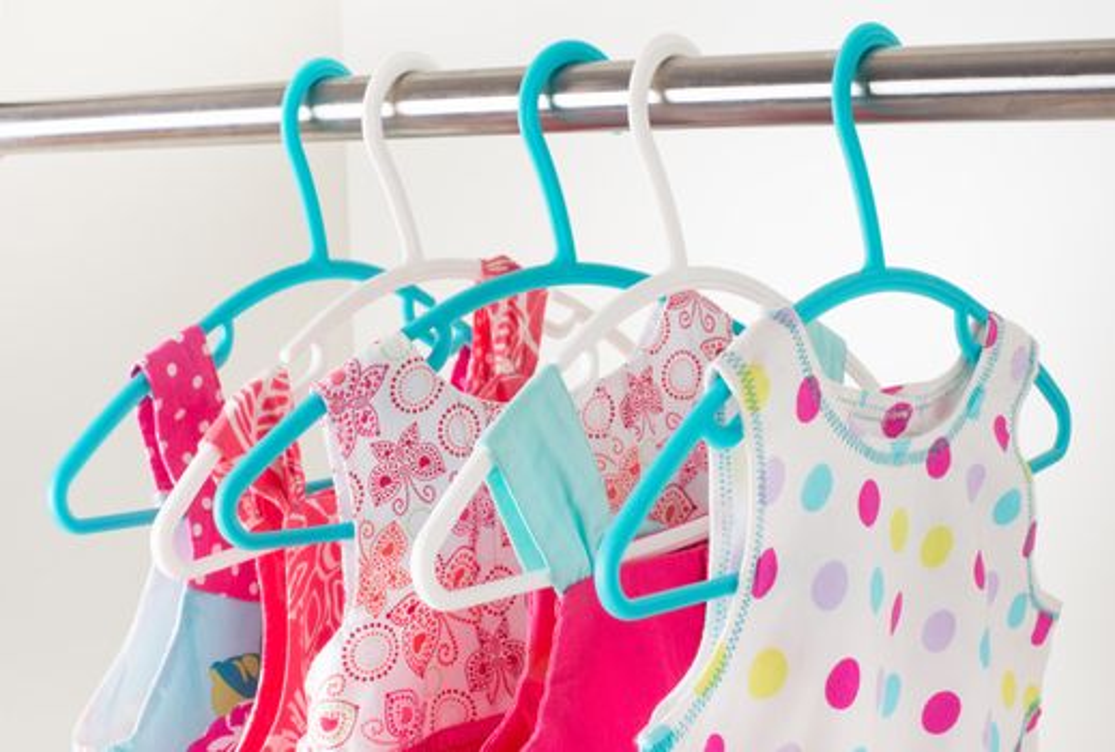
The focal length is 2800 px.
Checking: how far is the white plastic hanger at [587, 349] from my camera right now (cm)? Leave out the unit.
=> 91.1
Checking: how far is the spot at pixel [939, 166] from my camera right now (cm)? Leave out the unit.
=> 136.8
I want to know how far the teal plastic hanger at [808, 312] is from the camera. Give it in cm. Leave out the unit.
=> 90.0
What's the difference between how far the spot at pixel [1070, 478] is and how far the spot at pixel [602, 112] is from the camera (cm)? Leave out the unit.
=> 35.5
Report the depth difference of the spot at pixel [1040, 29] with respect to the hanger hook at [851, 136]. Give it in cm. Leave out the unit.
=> 39.1
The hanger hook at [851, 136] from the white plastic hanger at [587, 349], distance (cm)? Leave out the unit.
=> 11.1
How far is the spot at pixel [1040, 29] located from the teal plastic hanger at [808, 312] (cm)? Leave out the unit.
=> 45.5
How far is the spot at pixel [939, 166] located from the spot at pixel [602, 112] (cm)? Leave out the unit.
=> 42.9
